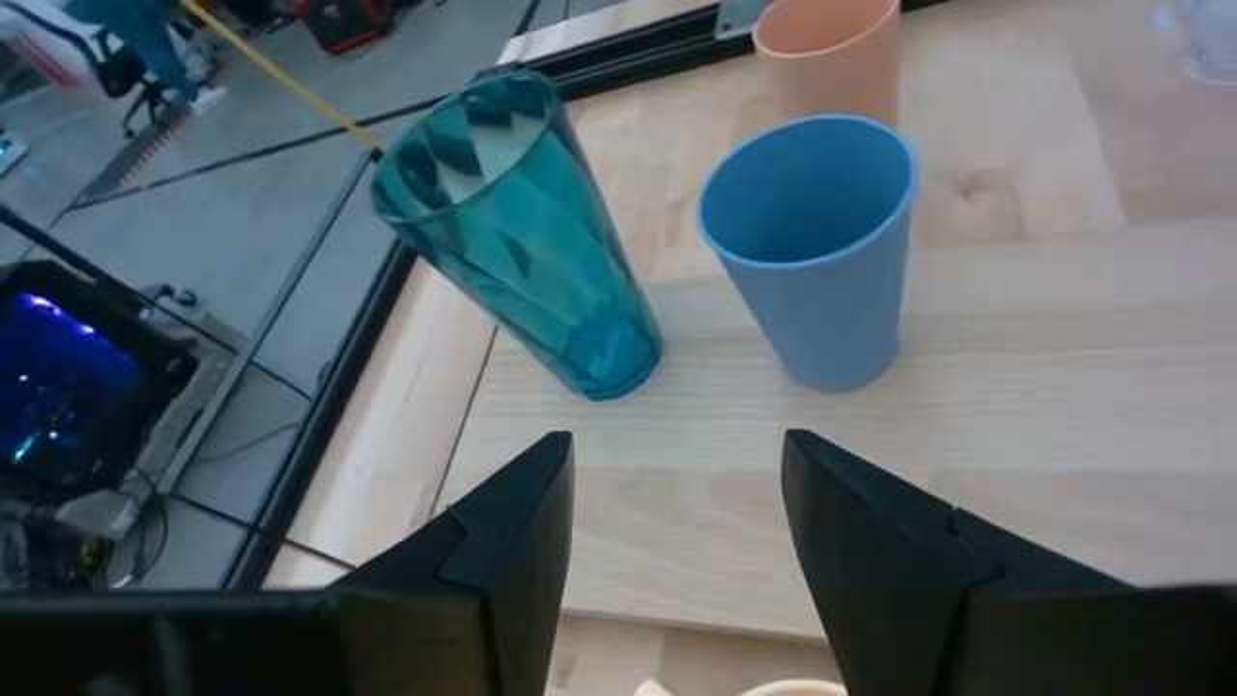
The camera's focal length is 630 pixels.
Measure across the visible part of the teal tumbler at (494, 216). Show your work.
Actual size: about 15.1 cm
Edges: (445, 100), (566, 385)
Size in the image = sqrt((566 - 445)^2 + (385 - 100)^2) = 310 px
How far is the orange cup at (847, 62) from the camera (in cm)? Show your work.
Actual size: about 7.3 cm
Edges: (760, 62), (897, 62)
Size in the image = 897 - 760 = 137 px
Depth = focal length * actual size / size in the image = 630 * 7.3 / 137 = 33.6 cm
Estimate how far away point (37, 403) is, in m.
1.711
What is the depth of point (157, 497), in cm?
185.8
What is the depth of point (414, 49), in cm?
339.1
